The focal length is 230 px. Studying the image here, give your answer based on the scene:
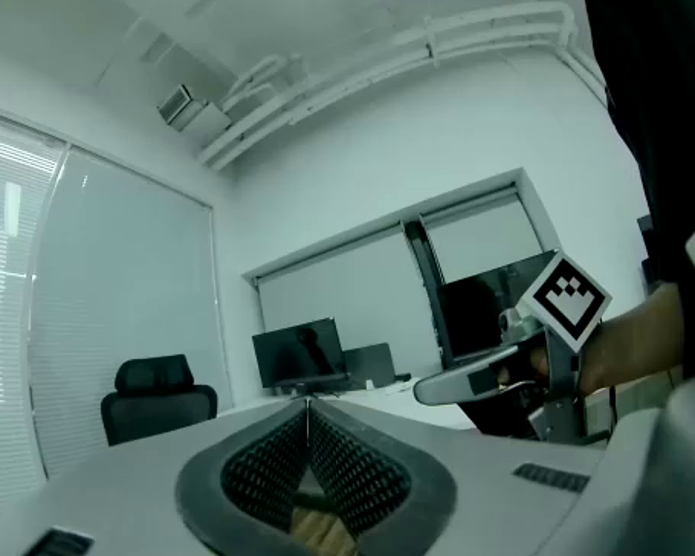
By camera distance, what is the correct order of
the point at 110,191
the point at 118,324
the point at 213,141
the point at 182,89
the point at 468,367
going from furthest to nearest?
the point at 213,141 → the point at 182,89 → the point at 110,191 → the point at 118,324 → the point at 468,367

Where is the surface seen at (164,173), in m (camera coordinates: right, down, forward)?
(-1.359, -0.831, 1.341)

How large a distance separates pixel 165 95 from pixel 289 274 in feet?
7.02

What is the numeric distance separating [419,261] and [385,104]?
1403 millimetres

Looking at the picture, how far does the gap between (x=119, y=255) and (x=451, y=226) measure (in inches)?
83.85

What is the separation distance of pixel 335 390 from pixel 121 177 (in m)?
1.99

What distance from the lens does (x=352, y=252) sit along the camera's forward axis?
5.809 ft

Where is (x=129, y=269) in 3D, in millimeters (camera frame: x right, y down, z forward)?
(-1217, -61, 954)

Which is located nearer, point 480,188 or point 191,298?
point 191,298

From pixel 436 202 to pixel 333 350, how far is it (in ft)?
3.92

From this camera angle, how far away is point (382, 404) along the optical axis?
1.02 m

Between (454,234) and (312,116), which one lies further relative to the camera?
(312,116)

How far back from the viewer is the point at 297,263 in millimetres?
1920

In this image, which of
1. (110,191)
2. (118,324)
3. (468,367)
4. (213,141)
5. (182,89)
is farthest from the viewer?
(213,141)

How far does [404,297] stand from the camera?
1.60 meters

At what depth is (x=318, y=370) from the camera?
51.77 inches

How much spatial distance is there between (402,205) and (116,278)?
180.7 centimetres

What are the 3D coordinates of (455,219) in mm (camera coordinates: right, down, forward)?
(781, -419, 1607)

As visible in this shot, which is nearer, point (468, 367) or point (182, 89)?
point (468, 367)

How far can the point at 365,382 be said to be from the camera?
1358 millimetres

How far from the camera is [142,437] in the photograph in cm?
60.4

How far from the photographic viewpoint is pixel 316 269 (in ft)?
6.05

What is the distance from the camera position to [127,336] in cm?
84.7
